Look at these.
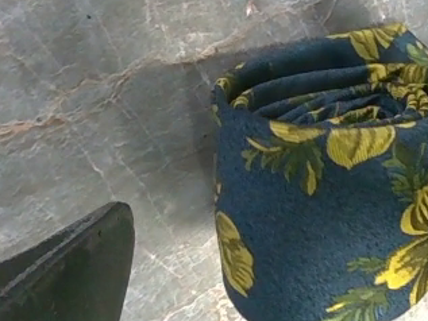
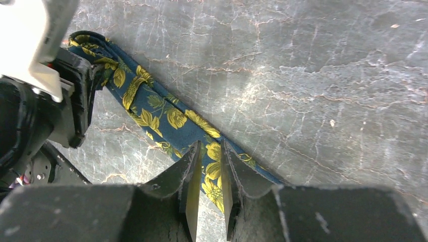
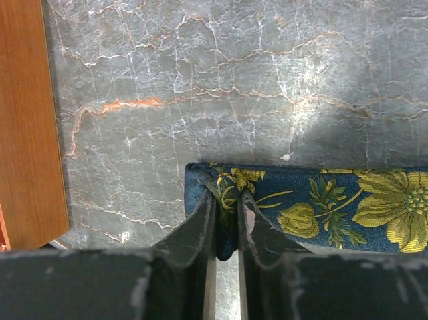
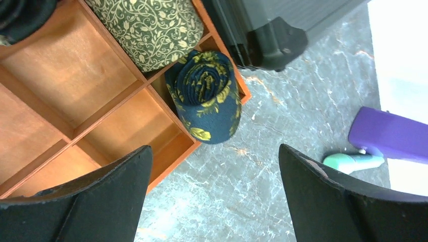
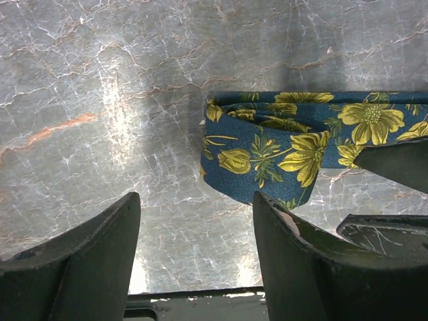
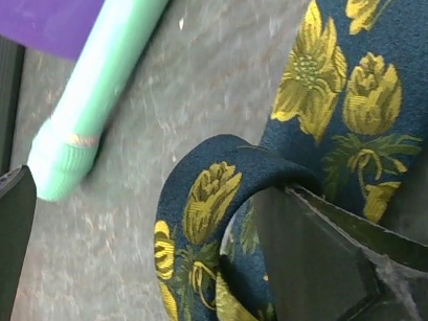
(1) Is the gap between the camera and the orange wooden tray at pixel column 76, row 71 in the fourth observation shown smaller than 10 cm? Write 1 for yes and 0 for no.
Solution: 0
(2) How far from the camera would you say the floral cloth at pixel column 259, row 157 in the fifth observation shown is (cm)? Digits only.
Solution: 17.3
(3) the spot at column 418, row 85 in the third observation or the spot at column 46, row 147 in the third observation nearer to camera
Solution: spot at column 418, row 85 in the third observation
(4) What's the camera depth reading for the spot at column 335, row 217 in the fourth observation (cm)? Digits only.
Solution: 7.7
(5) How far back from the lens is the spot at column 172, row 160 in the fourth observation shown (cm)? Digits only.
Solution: 24.2
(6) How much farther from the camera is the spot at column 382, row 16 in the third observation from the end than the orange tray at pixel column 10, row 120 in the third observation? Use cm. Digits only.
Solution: 21.5
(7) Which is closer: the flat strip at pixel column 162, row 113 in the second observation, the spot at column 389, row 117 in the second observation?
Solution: spot at column 389, row 117 in the second observation
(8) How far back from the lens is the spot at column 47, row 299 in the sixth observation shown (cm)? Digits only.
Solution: 39.0
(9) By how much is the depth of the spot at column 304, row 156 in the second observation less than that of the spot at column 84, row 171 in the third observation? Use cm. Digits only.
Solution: 5.6
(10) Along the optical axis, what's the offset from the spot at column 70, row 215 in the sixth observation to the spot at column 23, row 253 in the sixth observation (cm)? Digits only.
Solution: -22.6
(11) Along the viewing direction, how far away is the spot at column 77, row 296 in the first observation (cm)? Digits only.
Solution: 11.8
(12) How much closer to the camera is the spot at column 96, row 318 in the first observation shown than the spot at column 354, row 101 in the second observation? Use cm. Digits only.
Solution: 3.0
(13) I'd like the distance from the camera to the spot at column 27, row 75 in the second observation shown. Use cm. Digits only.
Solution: 12.6
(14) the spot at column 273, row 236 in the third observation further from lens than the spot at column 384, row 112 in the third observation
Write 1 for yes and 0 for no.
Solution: 0
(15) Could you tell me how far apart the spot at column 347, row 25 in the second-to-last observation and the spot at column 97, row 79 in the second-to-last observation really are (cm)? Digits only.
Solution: 18.2
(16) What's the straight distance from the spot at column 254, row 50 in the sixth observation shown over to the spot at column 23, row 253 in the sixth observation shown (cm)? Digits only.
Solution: 12.0
